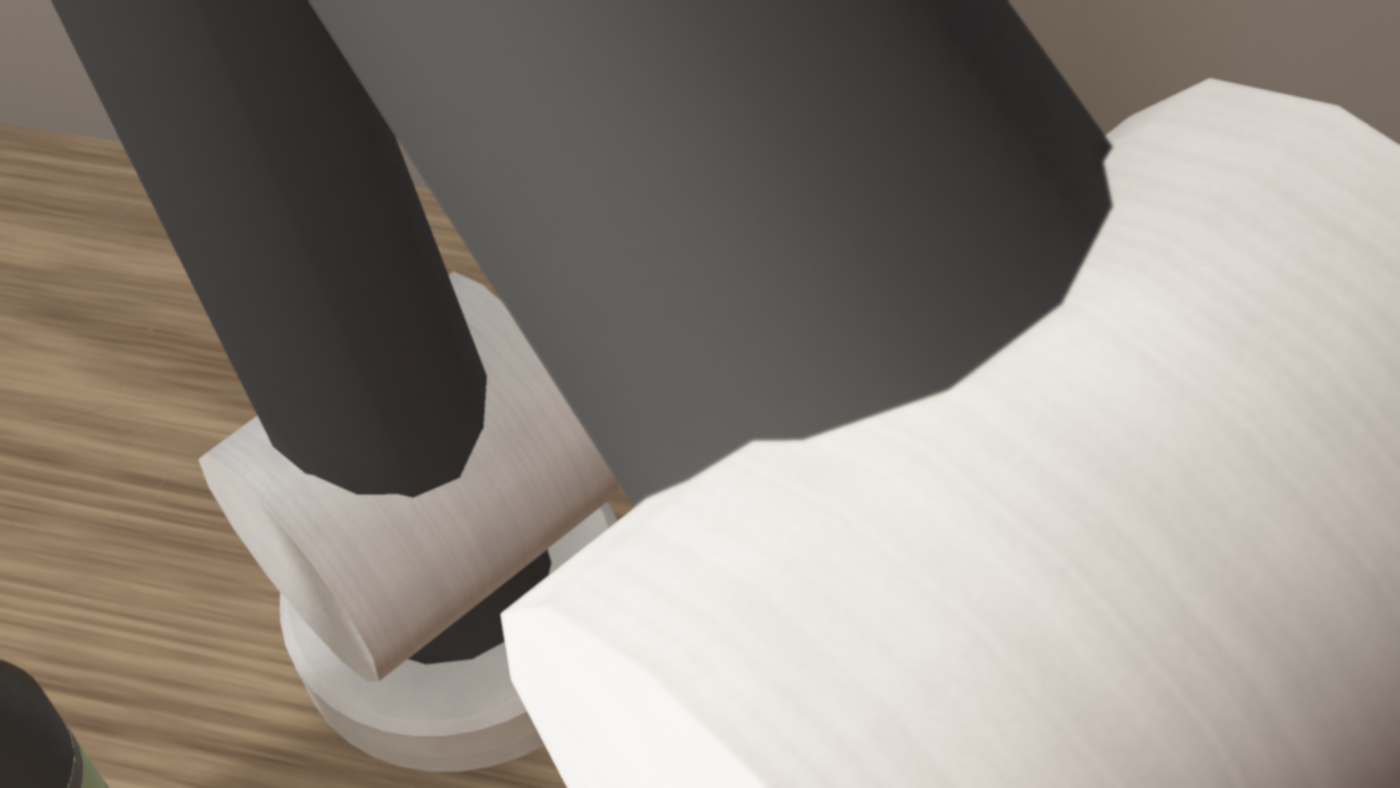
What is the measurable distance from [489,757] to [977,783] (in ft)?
2.296

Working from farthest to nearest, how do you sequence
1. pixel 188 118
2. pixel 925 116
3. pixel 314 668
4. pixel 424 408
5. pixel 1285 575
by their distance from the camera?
1. pixel 314 668
2. pixel 424 408
3. pixel 188 118
4. pixel 925 116
5. pixel 1285 575

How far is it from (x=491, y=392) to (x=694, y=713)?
24.27 inches

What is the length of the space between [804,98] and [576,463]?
599 mm

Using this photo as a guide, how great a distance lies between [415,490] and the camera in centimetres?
87.0

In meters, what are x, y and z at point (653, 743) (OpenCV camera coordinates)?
(-0.005, 0.039, 0.294)

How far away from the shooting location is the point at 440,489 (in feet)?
2.872

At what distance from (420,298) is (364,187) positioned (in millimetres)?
55

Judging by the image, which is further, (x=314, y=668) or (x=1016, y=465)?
(x=314, y=668)

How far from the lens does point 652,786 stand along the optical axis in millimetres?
309

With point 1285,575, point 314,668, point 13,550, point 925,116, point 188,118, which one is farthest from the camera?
point 13,550

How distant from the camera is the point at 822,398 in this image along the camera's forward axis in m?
0.300

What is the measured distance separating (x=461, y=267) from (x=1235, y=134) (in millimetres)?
809

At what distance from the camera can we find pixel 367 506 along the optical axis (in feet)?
2.843

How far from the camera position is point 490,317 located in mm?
896

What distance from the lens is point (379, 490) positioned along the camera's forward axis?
0.867m

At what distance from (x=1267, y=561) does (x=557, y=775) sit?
27.46 inches

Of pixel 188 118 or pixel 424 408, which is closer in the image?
pixel 188 118

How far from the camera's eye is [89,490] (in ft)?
3.489

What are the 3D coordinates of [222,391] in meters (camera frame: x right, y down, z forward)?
(-0.196, -0.001, 1.084)

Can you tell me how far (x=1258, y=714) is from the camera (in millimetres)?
277

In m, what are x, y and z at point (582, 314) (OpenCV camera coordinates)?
(-0.014, -0.010, 0.317)
